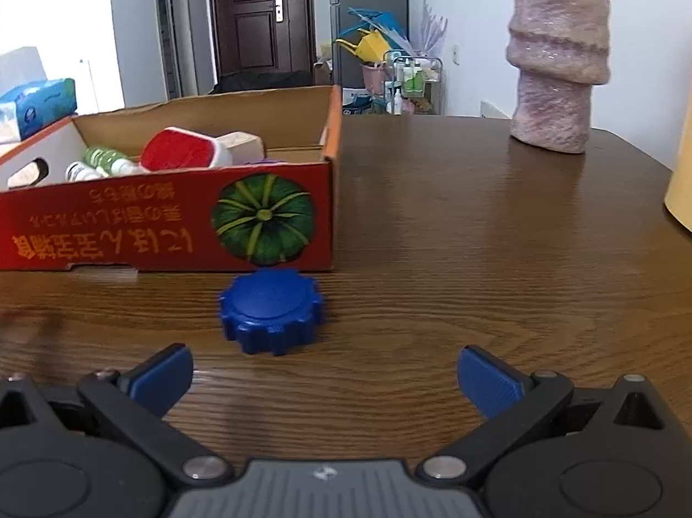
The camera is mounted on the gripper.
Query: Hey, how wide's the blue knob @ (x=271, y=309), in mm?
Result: About 51 millimetres.
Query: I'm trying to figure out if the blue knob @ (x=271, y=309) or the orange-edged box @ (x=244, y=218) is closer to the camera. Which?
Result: The blue knob.
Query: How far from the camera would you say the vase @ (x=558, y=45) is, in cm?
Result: About 35.8 centimetres.
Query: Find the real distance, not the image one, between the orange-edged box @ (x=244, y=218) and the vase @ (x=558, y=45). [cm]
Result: About 39.3 centimetres.
